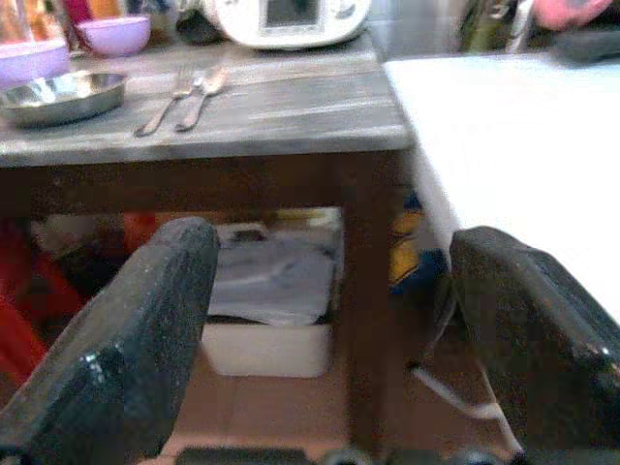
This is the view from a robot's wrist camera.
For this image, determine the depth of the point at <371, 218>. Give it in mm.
about 423 millimeters
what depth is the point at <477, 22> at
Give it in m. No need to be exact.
about 0.75 meters
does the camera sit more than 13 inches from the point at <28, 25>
yes
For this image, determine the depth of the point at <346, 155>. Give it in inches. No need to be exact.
about 14 inches
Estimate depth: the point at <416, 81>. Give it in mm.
about 516 millimeters
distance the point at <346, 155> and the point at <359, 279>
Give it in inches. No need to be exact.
about 7 inches
